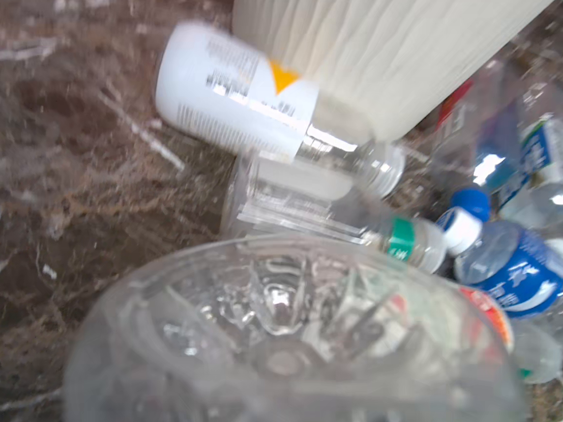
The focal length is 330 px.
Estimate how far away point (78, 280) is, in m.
0.204
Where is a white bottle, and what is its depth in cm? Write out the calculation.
Location: (227, 95)
Edge pixels: (161, 61), (401, 174)
Size in pixels = √((401 − 161)² + (174 − 61)²) = 265 px
Real size ≈ 18.4 cm
Depth = focal length × real size / size in pixels = 330 × 18.4 / 265 = 22.9 cm
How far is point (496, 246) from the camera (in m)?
0.257
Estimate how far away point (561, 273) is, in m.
0.247
